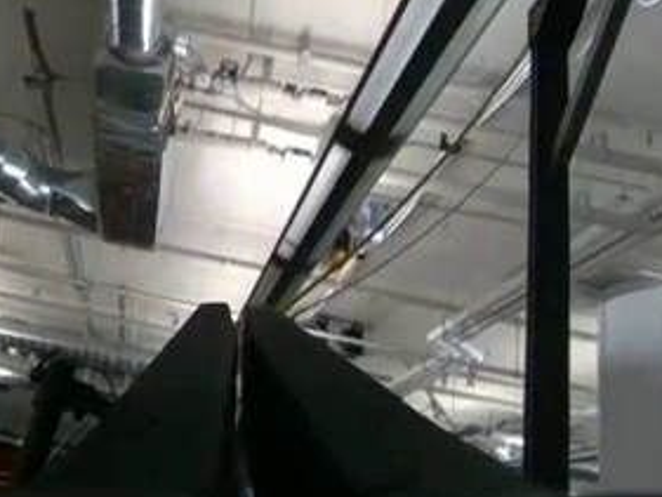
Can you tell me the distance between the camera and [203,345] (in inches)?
3.56

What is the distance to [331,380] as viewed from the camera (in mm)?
82

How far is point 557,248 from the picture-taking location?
3.419ft

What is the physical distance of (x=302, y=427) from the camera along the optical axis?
7.5 centimetres

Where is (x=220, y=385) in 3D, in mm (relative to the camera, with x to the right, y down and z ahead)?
(-12, 14, 80)

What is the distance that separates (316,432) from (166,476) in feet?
0.053

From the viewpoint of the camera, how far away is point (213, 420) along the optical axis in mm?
72

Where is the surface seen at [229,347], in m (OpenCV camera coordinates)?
(-0.012, 0.012, 0.091)

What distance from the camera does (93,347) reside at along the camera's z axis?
5433mm

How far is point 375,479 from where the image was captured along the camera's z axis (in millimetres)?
63

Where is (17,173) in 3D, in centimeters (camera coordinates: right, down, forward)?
(-143.8, -34.3, 331.4)

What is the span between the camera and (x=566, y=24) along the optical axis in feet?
3.887

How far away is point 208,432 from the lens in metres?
0.069
